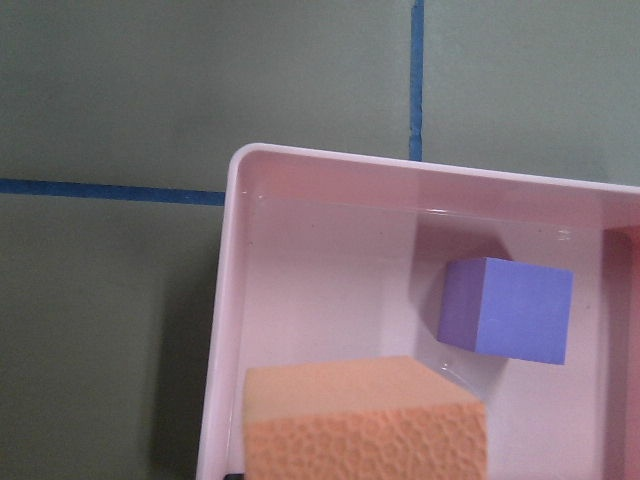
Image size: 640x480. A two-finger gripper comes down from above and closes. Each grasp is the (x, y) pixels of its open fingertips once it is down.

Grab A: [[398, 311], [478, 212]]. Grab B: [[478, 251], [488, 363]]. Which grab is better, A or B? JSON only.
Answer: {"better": "B", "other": "slips"}

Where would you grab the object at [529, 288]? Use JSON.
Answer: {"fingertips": [[496, 368], [506, 249]]}

